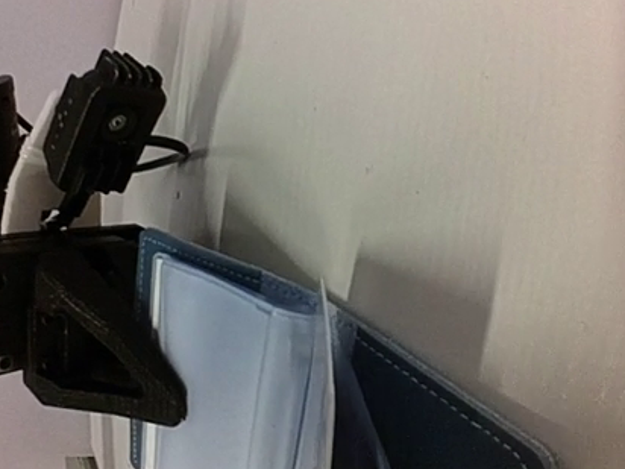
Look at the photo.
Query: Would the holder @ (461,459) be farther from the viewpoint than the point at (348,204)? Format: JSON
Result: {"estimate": false}
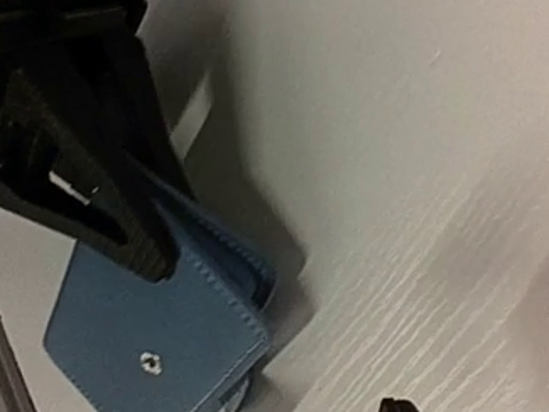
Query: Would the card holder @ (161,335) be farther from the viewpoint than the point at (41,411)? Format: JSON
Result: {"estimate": false}
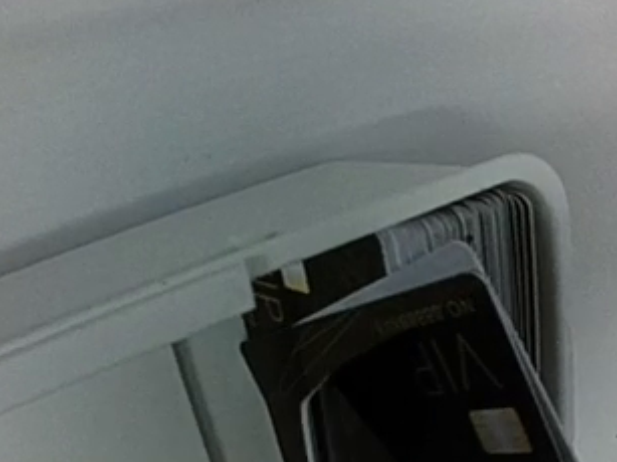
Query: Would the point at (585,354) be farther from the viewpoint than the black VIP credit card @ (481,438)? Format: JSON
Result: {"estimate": true}
